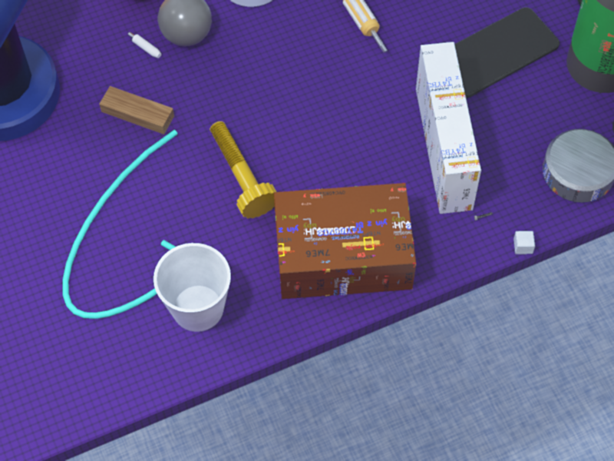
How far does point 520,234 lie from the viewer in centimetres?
150.7

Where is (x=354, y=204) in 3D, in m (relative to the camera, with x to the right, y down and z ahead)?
(0.053, -0.029, 1.473)

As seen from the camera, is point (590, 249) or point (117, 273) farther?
point (590, 249)

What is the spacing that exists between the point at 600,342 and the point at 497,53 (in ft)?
3.174

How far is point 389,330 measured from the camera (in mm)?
2467

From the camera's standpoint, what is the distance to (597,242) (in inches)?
100.44

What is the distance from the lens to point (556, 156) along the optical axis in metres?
1.538

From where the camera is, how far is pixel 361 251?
1.445m

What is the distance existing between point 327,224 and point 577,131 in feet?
1.081

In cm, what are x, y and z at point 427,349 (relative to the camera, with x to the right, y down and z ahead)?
(22.3, 22.1, 244.8)

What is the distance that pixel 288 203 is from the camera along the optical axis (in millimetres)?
1474

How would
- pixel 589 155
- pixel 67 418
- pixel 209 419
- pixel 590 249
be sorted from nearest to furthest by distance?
pixel 67 418
pixel 589 155
pixel 209 419
pixel 590 249

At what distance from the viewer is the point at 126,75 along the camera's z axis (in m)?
1.640

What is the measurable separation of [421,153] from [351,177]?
0.090 m

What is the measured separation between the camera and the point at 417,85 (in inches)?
63.24

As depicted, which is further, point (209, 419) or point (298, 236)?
point (209, 419)

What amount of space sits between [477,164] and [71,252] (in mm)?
472

